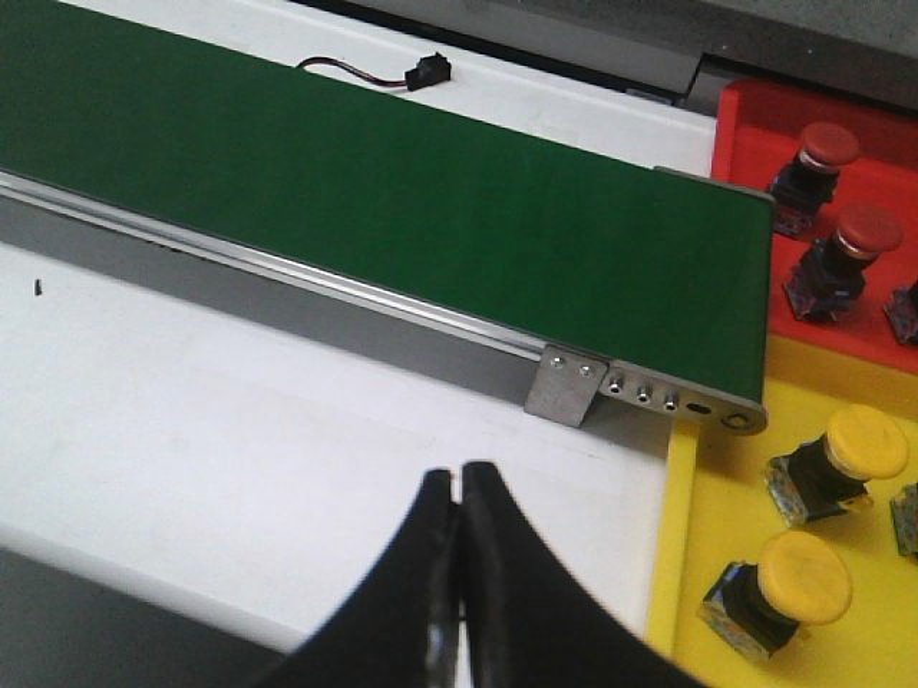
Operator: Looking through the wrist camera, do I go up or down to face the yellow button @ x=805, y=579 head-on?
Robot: down
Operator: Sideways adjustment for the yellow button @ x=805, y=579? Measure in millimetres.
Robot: 139 millimetres to the right
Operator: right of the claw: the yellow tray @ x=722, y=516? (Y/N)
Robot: Y
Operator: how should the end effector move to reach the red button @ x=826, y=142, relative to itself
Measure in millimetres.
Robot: 233 millimetres to the right; 22 millimetres up; 373 millimetres forward
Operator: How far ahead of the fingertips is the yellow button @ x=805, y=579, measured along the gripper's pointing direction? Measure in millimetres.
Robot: 140 millimetres
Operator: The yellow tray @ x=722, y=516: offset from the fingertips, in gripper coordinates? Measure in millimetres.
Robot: 140 millimetres to the right; 159 millimetres down; 226 millimetres forward
